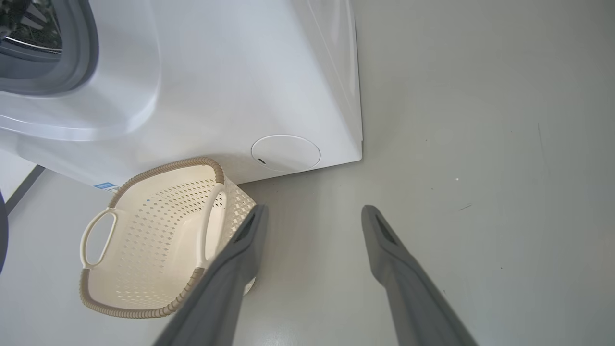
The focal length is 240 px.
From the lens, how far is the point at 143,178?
415mm

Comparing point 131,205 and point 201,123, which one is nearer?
point 201,123

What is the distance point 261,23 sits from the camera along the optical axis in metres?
0.184

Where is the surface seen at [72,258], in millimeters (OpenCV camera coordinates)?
(-693, 258, 655)

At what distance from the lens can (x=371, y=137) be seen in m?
0.399

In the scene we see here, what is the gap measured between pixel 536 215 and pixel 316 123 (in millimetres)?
275

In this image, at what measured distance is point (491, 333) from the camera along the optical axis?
0.231 m

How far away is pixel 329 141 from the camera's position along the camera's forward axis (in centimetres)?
32.3

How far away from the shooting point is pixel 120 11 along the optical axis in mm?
193

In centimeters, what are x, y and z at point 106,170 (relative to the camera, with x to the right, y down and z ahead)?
(-37.4, -0.1, 42.6)

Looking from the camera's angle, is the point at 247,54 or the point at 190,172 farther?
the point at 190,172

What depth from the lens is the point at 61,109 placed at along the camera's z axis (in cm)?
30.6

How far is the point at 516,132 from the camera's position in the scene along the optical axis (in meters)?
0.303

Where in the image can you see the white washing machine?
(215, 72)

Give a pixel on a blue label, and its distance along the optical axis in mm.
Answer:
[103,185], 484 mm

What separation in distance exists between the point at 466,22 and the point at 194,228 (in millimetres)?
673

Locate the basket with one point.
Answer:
(143, 308)

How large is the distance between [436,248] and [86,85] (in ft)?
1.544

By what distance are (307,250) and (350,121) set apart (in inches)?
7.99

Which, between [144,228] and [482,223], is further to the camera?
[144,228]
